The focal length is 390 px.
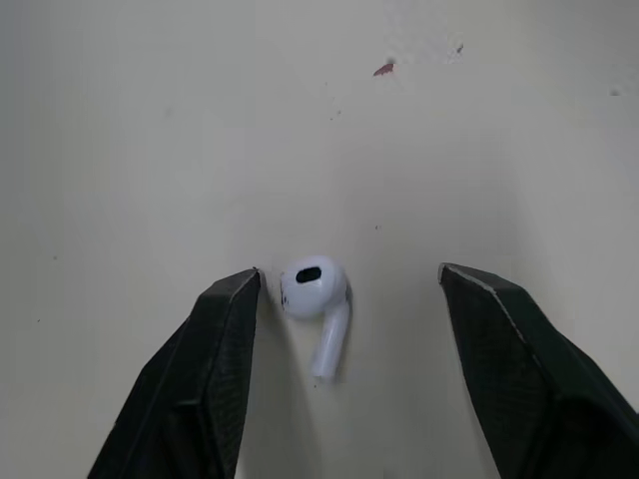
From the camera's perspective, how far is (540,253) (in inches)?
4.03

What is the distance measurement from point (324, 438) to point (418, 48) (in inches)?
4.36

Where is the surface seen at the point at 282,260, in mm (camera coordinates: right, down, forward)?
(-10, 5, 102)

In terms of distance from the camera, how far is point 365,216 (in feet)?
0.342

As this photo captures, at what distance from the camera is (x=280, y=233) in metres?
0.103

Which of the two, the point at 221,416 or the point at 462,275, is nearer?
the point at 221,416

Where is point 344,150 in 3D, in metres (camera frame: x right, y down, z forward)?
(0.007, -0.025, 0.109)

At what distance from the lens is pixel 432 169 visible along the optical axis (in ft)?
0.352

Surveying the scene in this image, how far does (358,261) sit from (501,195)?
0.142ft

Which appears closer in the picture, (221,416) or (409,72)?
(221,416)

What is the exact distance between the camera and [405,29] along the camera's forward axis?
0.378 ft

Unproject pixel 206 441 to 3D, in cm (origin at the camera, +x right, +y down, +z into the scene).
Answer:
(-1.8, 3.2, 6.1)

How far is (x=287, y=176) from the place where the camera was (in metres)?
0.107

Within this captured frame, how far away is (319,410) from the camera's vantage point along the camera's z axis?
0.096 metres

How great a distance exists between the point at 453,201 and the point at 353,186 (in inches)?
1.08

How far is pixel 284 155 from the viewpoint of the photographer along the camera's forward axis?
10.8 cm

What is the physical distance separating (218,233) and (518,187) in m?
0.082

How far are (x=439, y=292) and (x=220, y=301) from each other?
5.6 centimetres

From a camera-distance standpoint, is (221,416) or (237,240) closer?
(221,416)

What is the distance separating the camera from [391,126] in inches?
4.34

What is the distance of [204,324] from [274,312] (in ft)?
0.101
